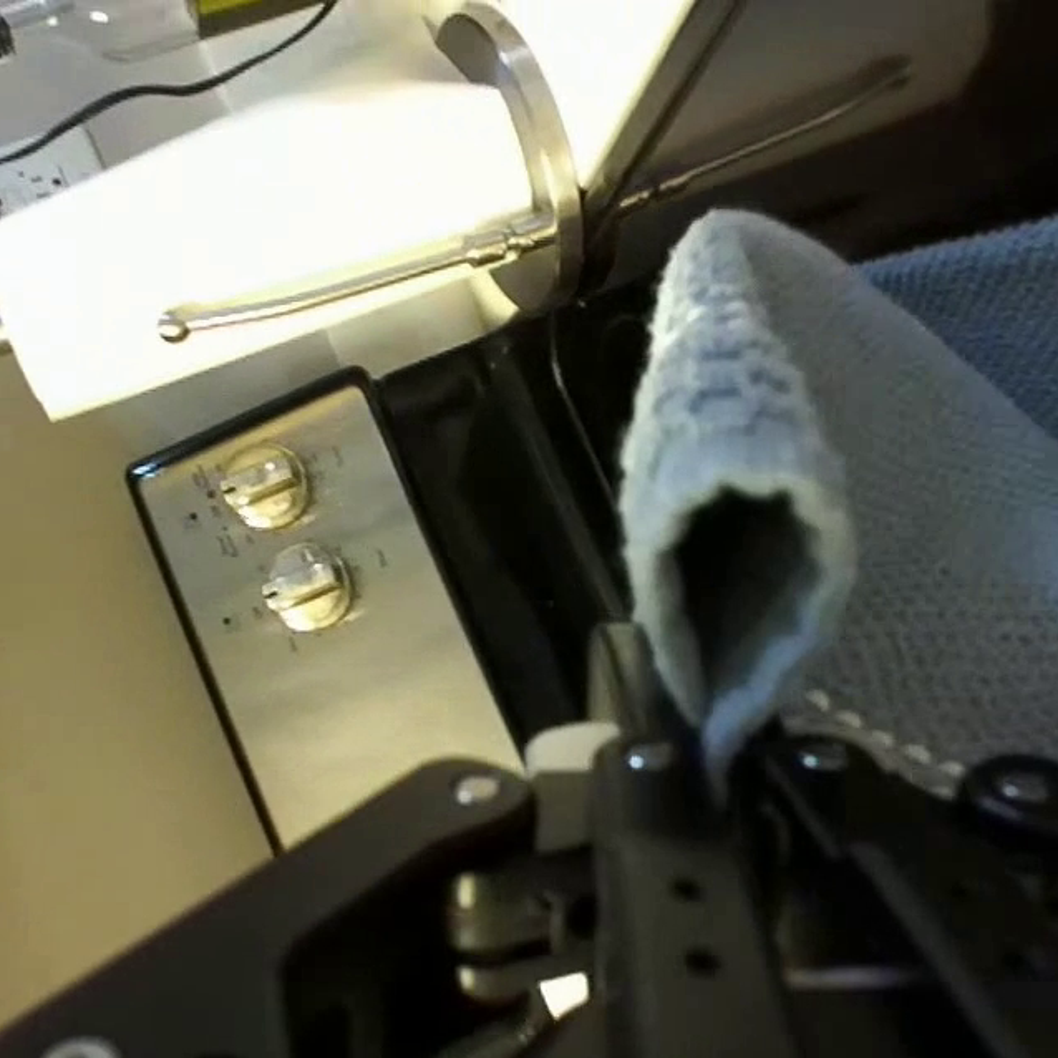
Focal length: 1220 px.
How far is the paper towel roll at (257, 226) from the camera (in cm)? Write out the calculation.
Real size ≈ 27.9 cm
Edge pixels: (0, 314), (515, 139)
Size in pixels = √((515 - 0)² + (314 - 139)²) = 544 px
Distance = focal length × real size / size in pixels = 1220 × 27.9 / 544 = 62.6 cm
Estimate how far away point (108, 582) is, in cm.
80.7
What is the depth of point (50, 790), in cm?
78.9
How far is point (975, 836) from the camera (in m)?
0.117
